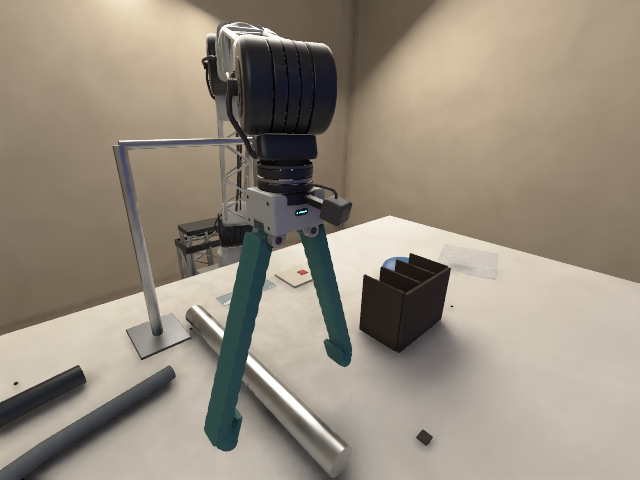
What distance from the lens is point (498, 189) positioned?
232.0 cm

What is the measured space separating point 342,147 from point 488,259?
95.21 inches

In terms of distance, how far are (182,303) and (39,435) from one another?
36.5 cm

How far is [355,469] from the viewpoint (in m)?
0.43

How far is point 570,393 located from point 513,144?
208.9 cm

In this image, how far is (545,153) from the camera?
6.762 feet

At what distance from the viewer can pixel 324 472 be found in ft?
1.39

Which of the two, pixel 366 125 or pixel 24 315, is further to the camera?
pixel 366 125

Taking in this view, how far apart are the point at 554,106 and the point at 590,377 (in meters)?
2.02

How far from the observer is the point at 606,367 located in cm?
61.9

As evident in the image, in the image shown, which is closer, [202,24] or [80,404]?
[80,404]

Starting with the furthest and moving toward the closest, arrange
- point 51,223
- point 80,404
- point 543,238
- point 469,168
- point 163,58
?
point 469,168 → point 543,238 → point 163,58 → point 51,223 → point 80,404

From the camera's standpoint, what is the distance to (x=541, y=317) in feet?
2.54

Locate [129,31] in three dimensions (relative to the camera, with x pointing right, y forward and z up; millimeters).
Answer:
(-1108, 1806, 1212)

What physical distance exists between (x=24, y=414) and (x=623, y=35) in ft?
9.18

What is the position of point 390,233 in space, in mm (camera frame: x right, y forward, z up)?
(301, 1327, 28)

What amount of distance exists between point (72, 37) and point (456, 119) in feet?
8.22

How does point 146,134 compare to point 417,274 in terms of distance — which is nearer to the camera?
point 417,274

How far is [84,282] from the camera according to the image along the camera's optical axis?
200.6 centimetres

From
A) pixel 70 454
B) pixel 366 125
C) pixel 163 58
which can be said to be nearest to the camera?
pixel 70 454

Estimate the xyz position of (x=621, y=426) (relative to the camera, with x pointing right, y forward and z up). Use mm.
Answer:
(484, 498, -299)

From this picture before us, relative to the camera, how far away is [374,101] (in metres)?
2.92

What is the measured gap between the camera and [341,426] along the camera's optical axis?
0.49 metres
